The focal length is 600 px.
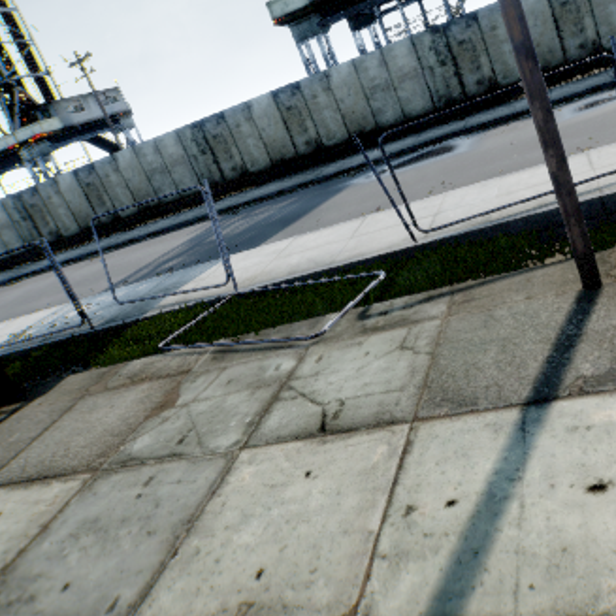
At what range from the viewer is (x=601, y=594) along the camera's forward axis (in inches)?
133

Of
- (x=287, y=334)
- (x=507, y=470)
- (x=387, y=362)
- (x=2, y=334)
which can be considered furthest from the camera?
(x=2, y=334)

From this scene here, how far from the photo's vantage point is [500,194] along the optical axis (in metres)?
10.8

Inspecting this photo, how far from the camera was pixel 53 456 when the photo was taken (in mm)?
8342

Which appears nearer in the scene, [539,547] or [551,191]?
[539,547]

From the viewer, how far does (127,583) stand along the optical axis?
17.6 feet

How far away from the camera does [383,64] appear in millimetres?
21668

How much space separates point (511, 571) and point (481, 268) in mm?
5150

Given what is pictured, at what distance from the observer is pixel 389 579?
416 centimetres

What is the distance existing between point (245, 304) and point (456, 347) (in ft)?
17.2

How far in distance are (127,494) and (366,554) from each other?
3.15m

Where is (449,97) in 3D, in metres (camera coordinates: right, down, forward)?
(5.32, -7.95, 21.37)

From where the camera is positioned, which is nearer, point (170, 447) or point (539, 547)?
point (539, 547)

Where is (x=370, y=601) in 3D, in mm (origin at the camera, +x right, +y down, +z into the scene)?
(423, 1839, 4075)

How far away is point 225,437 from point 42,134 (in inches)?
1504

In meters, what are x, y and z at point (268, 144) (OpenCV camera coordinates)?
(-1.58, -6.94, 24.86)

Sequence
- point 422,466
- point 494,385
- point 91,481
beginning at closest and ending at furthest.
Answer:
point 422,466 → point 494,385 → point 91,481

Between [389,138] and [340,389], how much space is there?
18.0 meters

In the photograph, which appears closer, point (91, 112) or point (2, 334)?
point (2, 334)

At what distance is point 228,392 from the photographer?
786 centimetres

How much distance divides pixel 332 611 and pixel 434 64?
20.6 metres

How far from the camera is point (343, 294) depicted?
31.1 ft

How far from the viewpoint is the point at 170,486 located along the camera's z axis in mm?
6426
